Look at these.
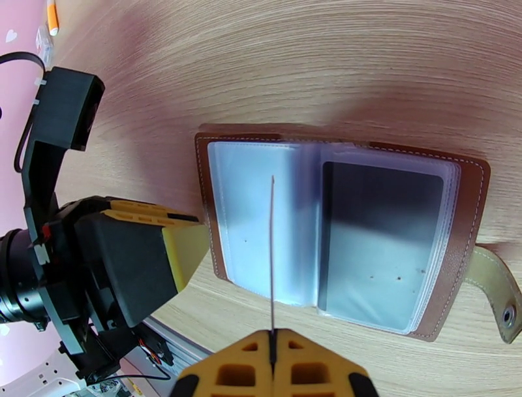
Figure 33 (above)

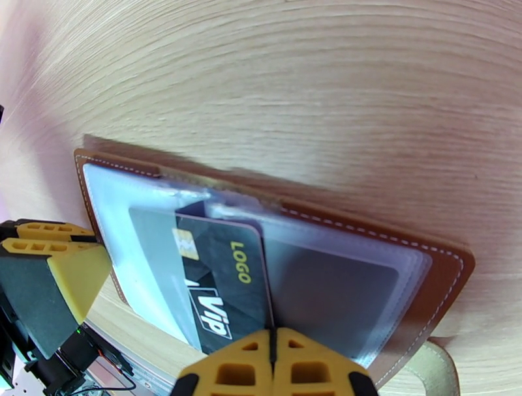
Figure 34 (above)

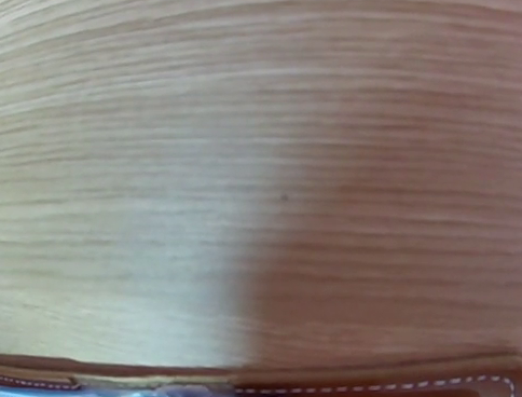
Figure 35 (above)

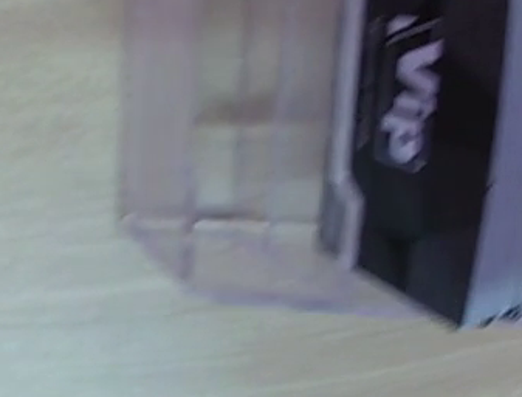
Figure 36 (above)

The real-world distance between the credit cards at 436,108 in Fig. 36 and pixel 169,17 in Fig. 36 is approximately 76 millimetres.
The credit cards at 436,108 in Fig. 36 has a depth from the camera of 125 millimetres.
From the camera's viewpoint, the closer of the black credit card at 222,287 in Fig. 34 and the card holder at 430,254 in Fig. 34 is the card holder.
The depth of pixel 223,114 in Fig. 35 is 62 millimetres.
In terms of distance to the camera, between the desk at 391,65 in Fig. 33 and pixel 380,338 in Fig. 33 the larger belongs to pixel 380,338 in Fig. 33.
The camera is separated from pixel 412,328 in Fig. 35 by 70 millimetres.
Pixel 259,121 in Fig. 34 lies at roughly 68 millimetres from the camera.
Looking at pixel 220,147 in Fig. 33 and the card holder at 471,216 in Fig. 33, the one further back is pixel 220,147 in Fig. 33.
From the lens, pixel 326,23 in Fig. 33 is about 102 millimetres away.
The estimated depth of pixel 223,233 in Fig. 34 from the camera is 79 millimetres.
